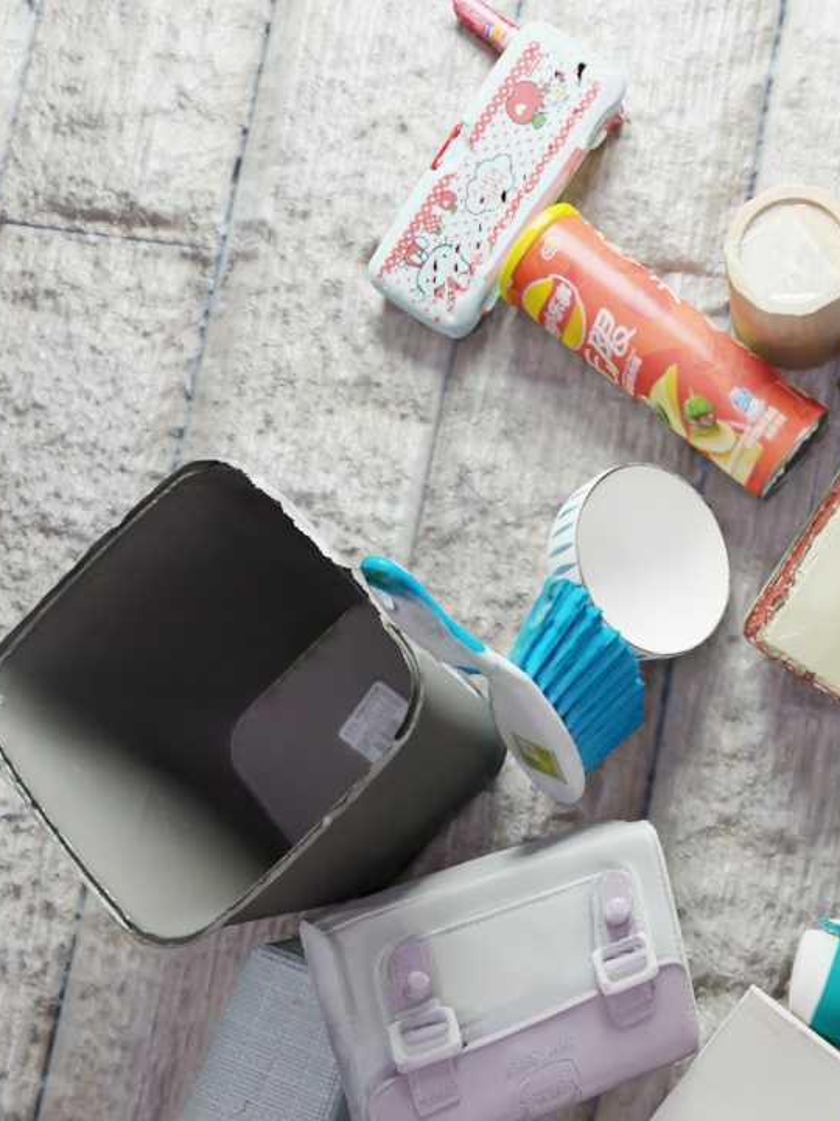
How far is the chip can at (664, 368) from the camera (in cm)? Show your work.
Opposite edges: (518, 237), (797, 457)
True size across the view ≈ 21.8 cm
Apparent size = √((797 - 518)² + (457 - 237)²) = 355 px
Focal length ≈ 1430 px
Distance = focal length · true size / apparent size = 1430 · 21.8 / 355 = 87.8 cm
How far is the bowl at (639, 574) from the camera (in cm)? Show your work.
Opposite edges: (574, 491), (719, 623)
True size across the view ≈ 11.7 cm
Apparent size = √((719 - 574)² + (623 - 491)²) = 196 px
Distance = focal length · true size / apparent size = 1430 · 11.7 / 196 = 85.4 cm
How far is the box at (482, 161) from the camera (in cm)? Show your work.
Opposite edges: (586, 47), (408, 315)
True size across the view ≈ 20.4 cm
Apparent size = √((586 - 408)² + (315 - 47)²) = 322 px
Distance = focal length · true size / apparent size = 1430 · 20.4 / 322 = 90.6 cm
